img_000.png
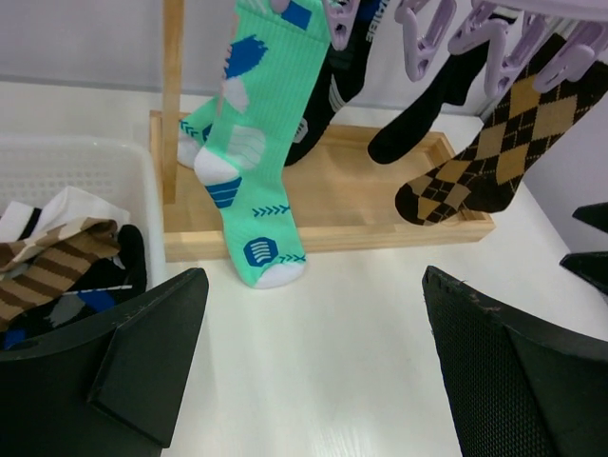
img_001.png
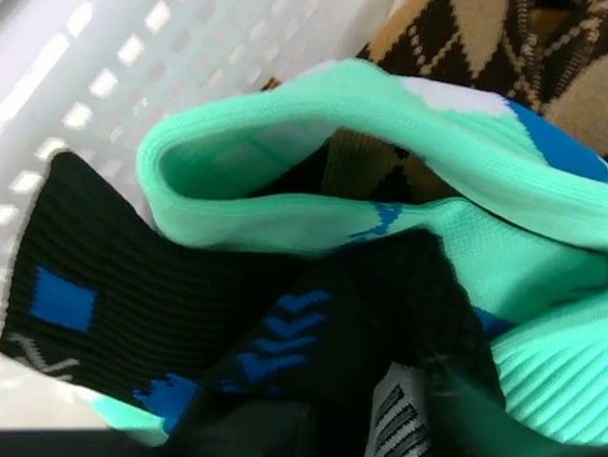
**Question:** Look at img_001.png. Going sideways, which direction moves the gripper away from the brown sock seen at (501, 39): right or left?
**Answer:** left

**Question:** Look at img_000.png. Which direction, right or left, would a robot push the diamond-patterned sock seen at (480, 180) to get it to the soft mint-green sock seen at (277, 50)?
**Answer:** left

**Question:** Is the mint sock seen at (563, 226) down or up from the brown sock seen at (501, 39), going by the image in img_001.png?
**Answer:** down

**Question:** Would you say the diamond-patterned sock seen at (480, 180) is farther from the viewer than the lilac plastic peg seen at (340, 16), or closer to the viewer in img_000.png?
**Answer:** farther

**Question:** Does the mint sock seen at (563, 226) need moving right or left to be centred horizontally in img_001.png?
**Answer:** left

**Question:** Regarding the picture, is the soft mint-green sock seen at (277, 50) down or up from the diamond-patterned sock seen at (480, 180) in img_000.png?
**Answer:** up

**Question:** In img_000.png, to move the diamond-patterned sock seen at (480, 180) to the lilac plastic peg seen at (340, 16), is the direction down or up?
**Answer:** up

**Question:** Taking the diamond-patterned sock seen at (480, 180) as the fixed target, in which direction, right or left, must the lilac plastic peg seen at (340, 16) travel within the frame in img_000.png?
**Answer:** right

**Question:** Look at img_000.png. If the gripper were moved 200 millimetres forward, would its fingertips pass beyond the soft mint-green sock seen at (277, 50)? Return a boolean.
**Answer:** false

